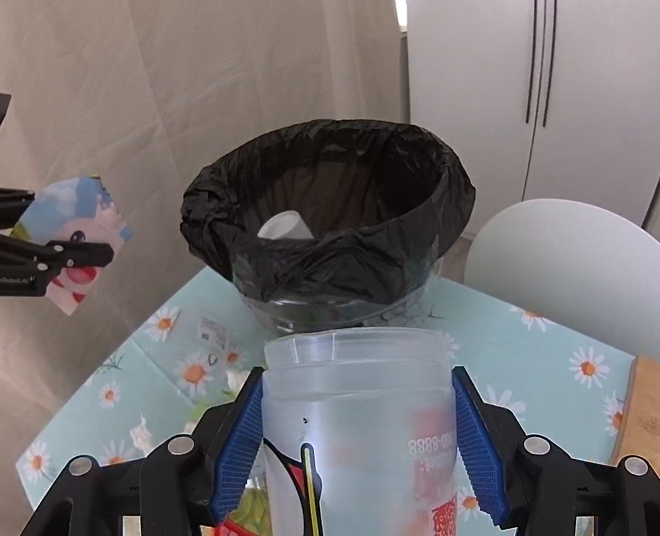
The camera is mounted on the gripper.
(1) depth from camera for point (x=274, y=461)
Solution: around 9.2 cm
(2) Judging by depth only, is point (x=451, y=336) nearer to the viewer than point (x=584, y=55)? True or false?
Solution: true
(3) Point (x=279, y=26) is less than 120 cm from camera, true? True or false?
Solution: true
(4) How far is point (x=49, y=336) from where the picture was taken?
Solution: around 51.1 cm
